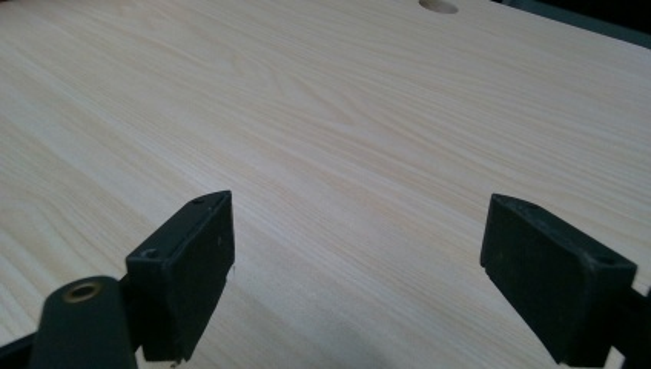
Query: How far does the camera sit from pixel (91, 148)?
Result: 7.3 inches
Query: Pixel (548, 169) is how far from the camera?
Result: 8.7 inches
Query: closer to camera: pixel (505, 349) or pixel (484, 148)?
Result: pixel (505, 349)
